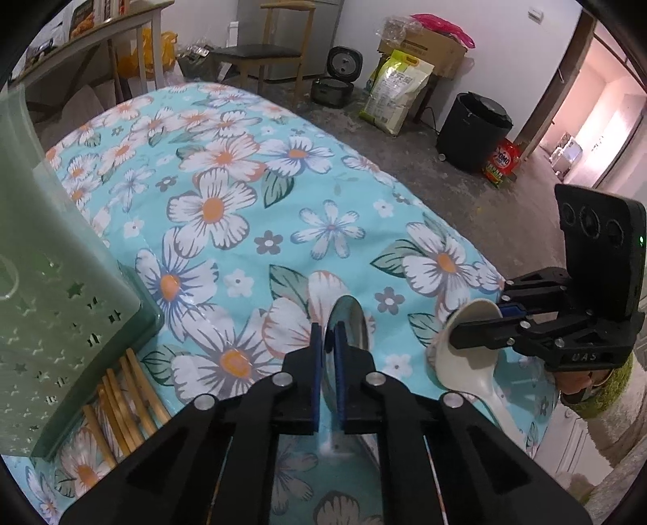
1. What is the depth value of point (x=164, y=343)? Reply in plain English.
It's about 11 centimetres away.
2. What's the as-the-crow-flies distance from point (x=422, y=384) to point (x=140, y=301)? Reply in plain English.
roughly 16 centimetres
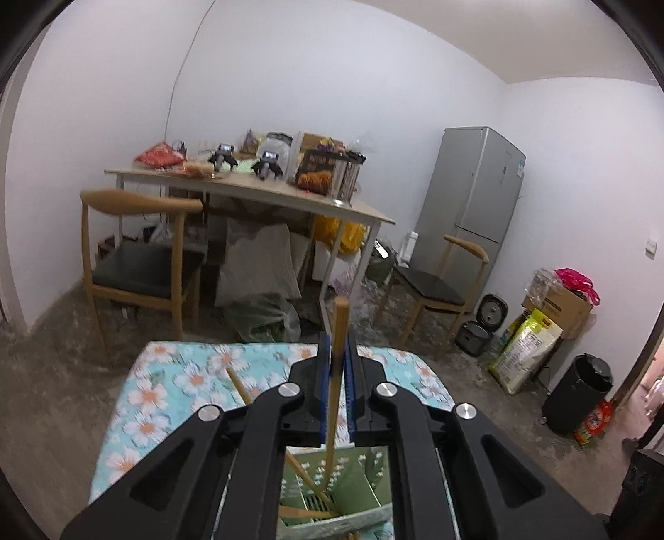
3. What is the depth value of point (x=286, y=77)? Reply in plain English.
It's about 160 centimetres away.
4. What's the as-the-crow-flies distance from point (x=540, y=318) to point (x=405, y=152)? Reply in plain English.
roughly 174 centimetres
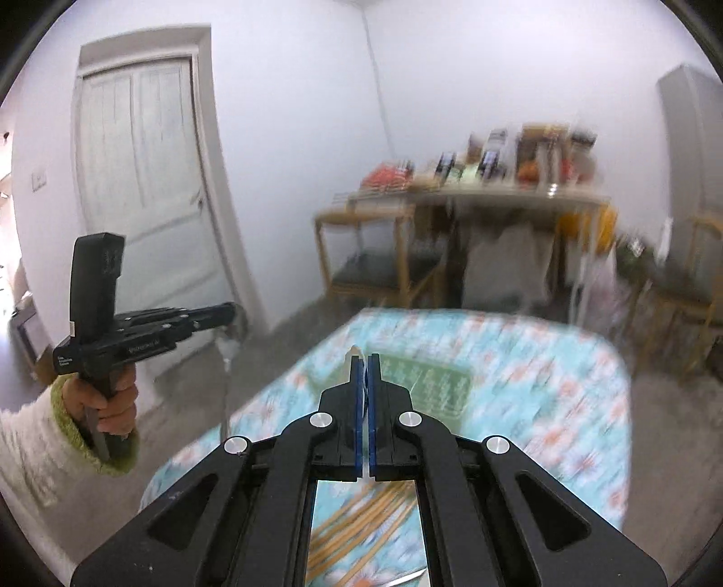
5. What is the depth value of point (x=258, y=236)? Reply in plain English.
It's about 153 centimetres away.
6. What's the as-the-crow-flies distance from point (x=481, y=89) to point (x=258, y=236)? Reply in plain English.
roughly 199 centimetres
